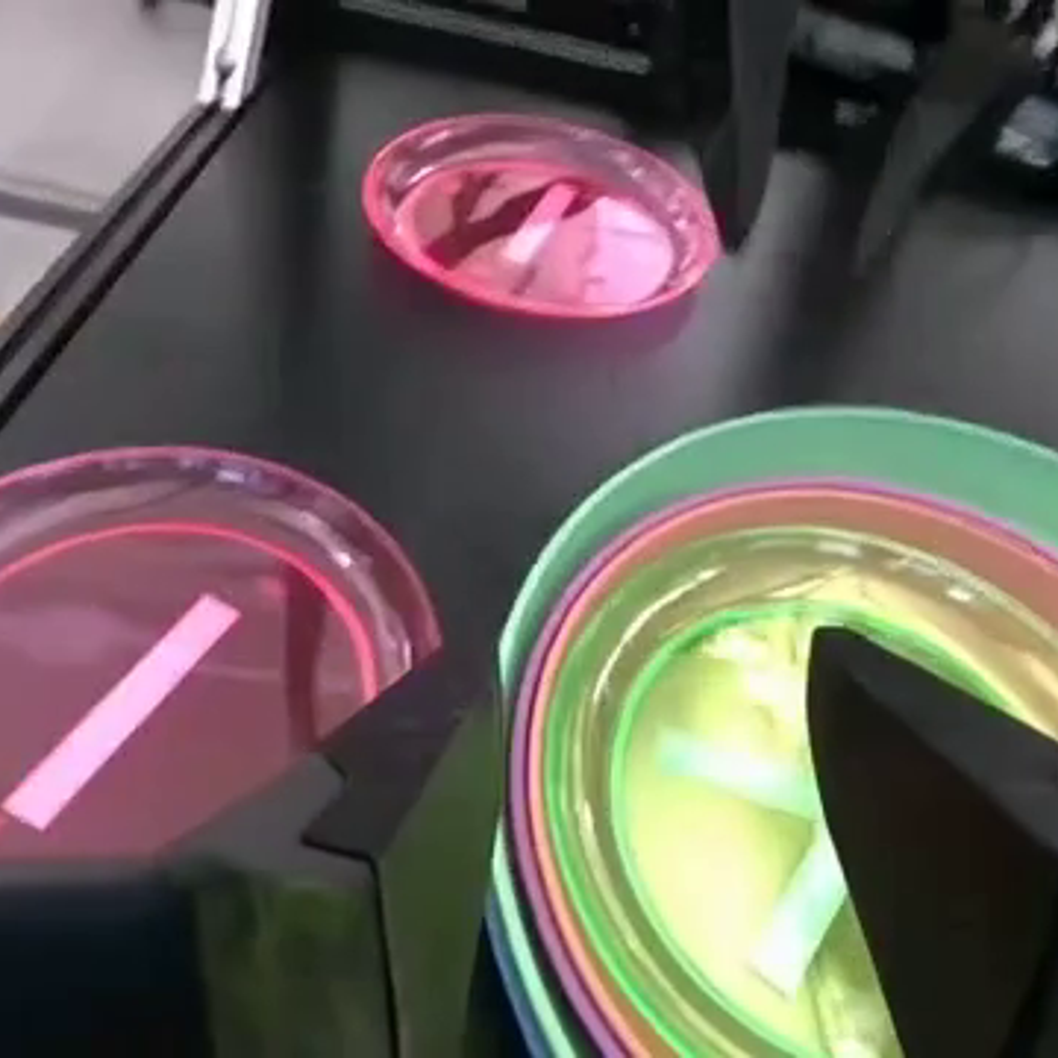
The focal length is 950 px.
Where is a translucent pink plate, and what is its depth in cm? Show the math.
Pixel: (524, 207)
Edge pixels: (369, 175), (711, 260)
Apparent span = √((711 − 369)² + (260 − 175)²) = 352 px
Actual span ≈ 16.1 cm
Distance from the camera = focal length × actual span ÷ apparent span = 950 × 16.1 ÷ 352 = 43.5 cm
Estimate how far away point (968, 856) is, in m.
0.072
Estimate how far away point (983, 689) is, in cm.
27.7
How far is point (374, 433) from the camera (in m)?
0.331
